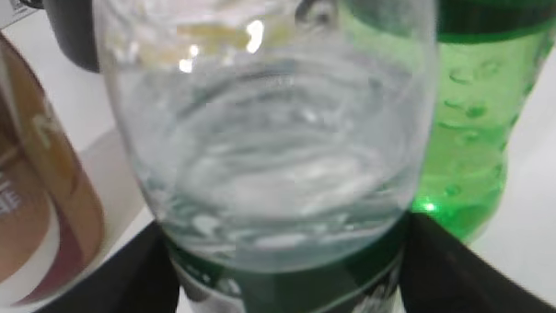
Move the jaws to point at the bottle near (503, 4): how far each way? Right by 4.5cm, then up by 6.3cm
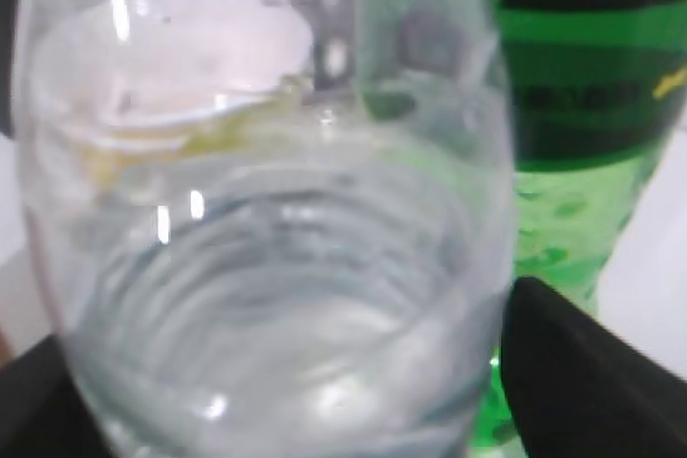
Move the jaws to point at the bottle near (609, 9): how far each way? Right by 3.9cm, then up by 6.2cm
